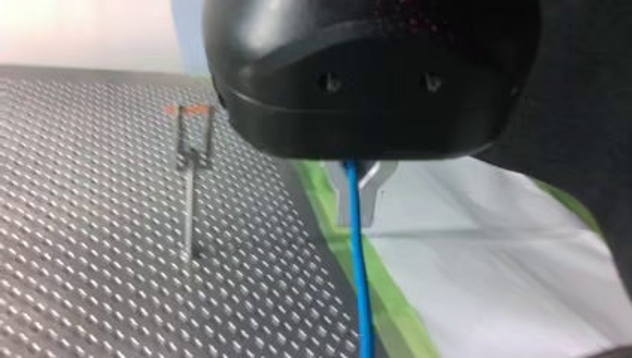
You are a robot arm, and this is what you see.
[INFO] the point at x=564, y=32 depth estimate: 26.5 inches.
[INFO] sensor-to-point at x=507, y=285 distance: 21.0 inches.
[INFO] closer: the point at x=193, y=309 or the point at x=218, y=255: The point at x=193, y=309.
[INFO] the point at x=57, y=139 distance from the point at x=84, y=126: 1.8 inches.
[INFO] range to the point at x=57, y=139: 22.8 inches.
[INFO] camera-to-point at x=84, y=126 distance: 24.4 inches.
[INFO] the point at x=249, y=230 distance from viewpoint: 20.2 inches.
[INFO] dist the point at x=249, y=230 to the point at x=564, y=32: 21.5 inches.
